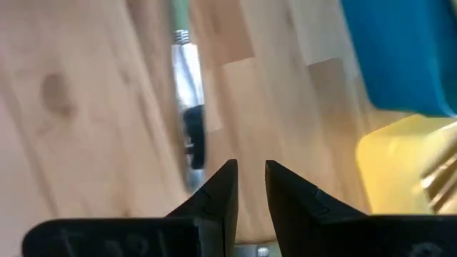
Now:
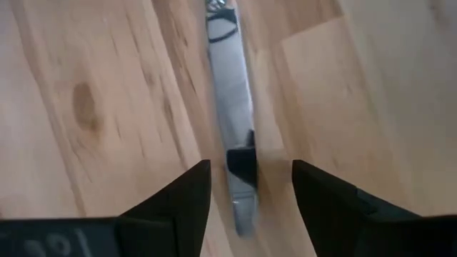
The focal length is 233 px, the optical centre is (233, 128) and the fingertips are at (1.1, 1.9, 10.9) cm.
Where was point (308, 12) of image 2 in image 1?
[238, 50]
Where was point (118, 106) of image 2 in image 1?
[93, 97]
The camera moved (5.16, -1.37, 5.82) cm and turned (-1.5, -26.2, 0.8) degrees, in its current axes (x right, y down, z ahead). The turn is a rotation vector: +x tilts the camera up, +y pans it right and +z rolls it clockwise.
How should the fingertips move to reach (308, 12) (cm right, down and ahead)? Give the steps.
Same point in image 1: (238, 50)
Lens distortion: small
Without the rotation = (238, 50) rotated by (1.5, 26.2, -0.8) degrees = (353, 32)
Disparity in x = 353 - 308 = 45 px
Pixels from centre = 353 - 233 = 120 px
Depth = (focal length × move right - pixels from centre × move ahead) / disparity = (233 × 5.16 - 120 × 5.82) / 45 = (1202.28 - 698.4) / 45 = 503.88 / 45 = 11.2 cm
Right of the camera = (x - centre x) × depth / focal length = (308 - 233) × 11.2 / 233 = 3.6 cm
Down from the camera = (y - centre y) × depth / focal length = (12 - 128) × 11.2 / 233 = -5.6 cm
From the fingertips = (right, down, depth) - fingertips = (3.6, -5.6, 11.2) - (1.1, 1.9, 10.9) = (2.5, -7.5, 0.3) cm
If I closed now, would that point be between the fingertips? no
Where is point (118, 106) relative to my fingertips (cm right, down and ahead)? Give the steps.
Same point in image 1: (93, 97)
Lens distortion: small
Without the rotation = (93, 97) rotated by (1.5, 26.2, -0.8) degrees = (213, 96)
Disparity in x = 213 - 118 = 95 px
Pixels from centre = 213 - 233 = -20 px
Depth = (focal length × move right - pixels from centre × move ahead) / disparity = (233 × 5.16 - (-20) × 5.82) / 95 = (1202.28 - (-116.4)) / 95 = 1318.68 / 95 = 13.9 cm
Right of the camera = (x - centre x) × depth / focal length = (118 - 233) × 13.9 / 233 = -6.9 cm
Down from the camera = (y - centre y) × depth / focal length = (106 - 128) × 13.9 / 233 = -1.3 cm
From the fingertips = (right, down, depth) - fingertips = (-6.9, -1.3, 13.9) - (1.1, 1.9, 10.9) = (-8.0, -3.2, 3.0) cm
If I closed now, would that point be between the fingertips? no
